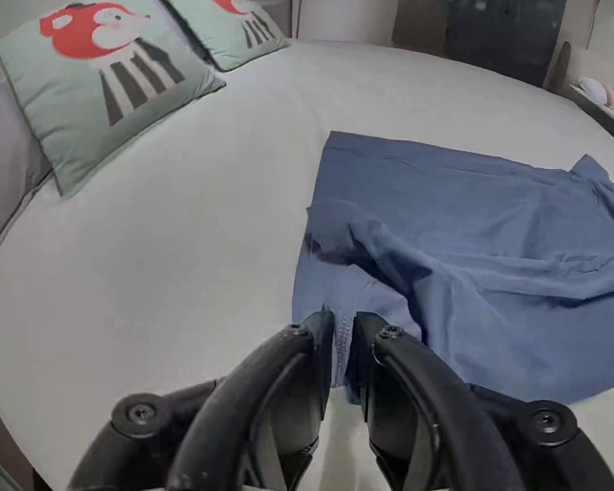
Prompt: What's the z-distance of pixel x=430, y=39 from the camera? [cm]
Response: It's 125.5 centimeters away.

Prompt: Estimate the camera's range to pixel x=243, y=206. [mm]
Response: It's roughly 264 millimeters from the lens.

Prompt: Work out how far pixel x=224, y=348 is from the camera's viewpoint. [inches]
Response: I'd estimate 7.0 inches.

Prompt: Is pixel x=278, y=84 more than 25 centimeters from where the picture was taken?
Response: yes

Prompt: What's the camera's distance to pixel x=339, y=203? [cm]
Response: Estimated at 24.8 centimeters.

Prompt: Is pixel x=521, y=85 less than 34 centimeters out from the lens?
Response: no

